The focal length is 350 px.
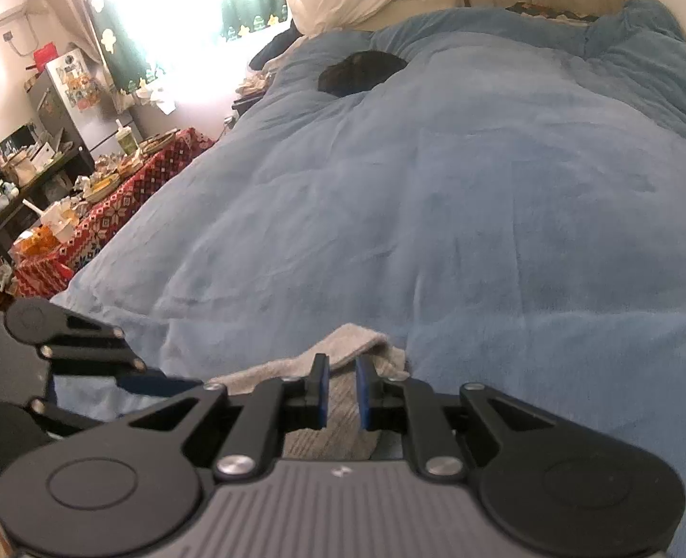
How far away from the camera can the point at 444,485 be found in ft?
0.162

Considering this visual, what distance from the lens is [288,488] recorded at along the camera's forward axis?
50 mm

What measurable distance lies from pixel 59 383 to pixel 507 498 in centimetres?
46.7

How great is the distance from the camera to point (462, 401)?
86 millimetres

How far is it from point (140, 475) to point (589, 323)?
215mm

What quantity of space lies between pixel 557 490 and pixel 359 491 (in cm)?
3.3

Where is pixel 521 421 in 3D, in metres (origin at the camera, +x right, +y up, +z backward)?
(0.042, -0.034, -0.071)

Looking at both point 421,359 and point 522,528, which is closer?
point 522,528

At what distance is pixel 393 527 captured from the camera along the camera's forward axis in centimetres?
4.1

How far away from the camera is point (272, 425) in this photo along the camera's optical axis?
0.072 meters

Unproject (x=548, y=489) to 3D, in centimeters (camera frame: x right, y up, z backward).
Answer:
(3.3, -3.4, -4.2)

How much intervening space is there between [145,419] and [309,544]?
51 millimetres

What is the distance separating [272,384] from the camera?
3.73 inches

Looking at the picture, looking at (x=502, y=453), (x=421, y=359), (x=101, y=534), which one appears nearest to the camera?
(x=101, y=534)

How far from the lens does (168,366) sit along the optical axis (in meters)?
0.307

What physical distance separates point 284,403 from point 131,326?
1.225 ft

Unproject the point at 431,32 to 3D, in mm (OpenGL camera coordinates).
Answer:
(341, 966, -1110)

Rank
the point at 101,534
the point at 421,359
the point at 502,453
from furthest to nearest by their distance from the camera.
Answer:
1. the point at 421,359
2. the point at 502,453
3. the point at 101,534

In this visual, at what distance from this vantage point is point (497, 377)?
6.95 inches

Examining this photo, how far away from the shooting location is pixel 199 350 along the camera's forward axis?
1.008 ft

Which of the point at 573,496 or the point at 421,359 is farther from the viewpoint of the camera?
the point at 421,359

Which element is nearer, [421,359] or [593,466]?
[593,466]
